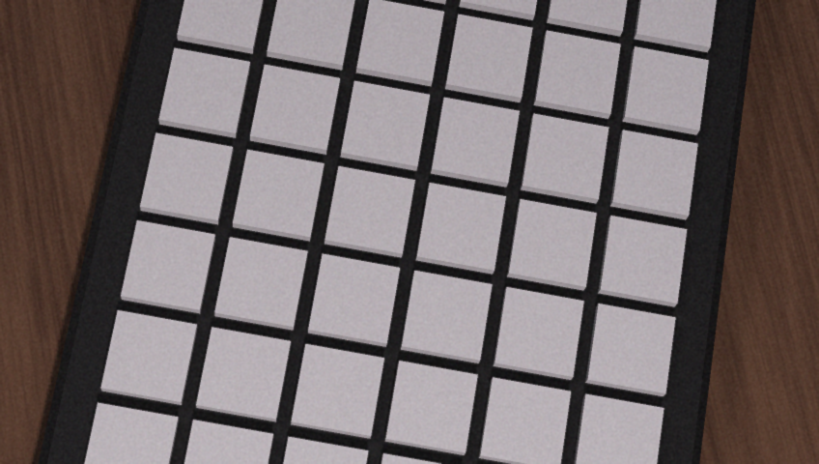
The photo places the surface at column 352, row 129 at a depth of 15.8 inches.
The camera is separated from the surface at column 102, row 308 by 15.4 inches.
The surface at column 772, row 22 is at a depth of 17.1 inches.
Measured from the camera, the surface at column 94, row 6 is 16.7 inches away.
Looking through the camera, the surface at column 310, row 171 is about 15.7 inches away.
